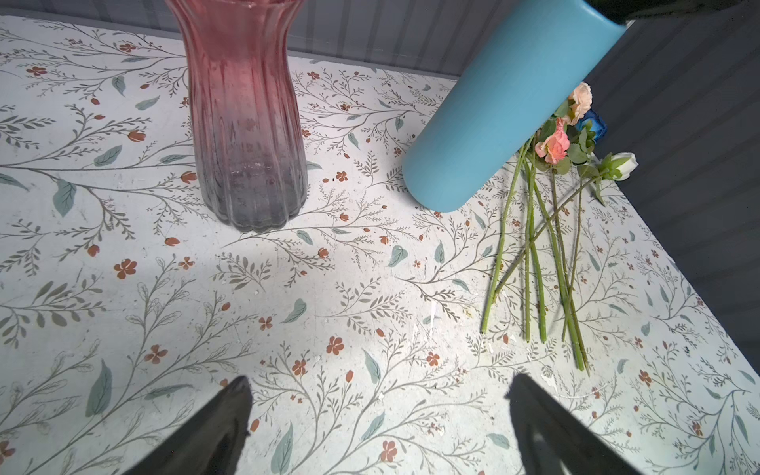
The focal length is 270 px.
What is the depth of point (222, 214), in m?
0.252
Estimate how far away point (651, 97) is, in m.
0.546
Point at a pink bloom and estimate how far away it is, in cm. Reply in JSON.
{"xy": [550, 149], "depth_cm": 46.9}
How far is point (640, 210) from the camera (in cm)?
57.5
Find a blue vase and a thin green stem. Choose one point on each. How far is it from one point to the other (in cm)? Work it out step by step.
Blue vase: at (531, 65), depth ~ 20.2 cm
Thin green stem: at (518, 165), depth ~ 44.1 cm
Gap in the image plane ~ 11.5 cm
Depth gap = 44.1 - 20.2 = 23.9 cm
Total distance = sqrt(gap in the image plane**2 + depth gap**2) = sqrt(11.5**2 + 23.9**2) = 26.5 cm
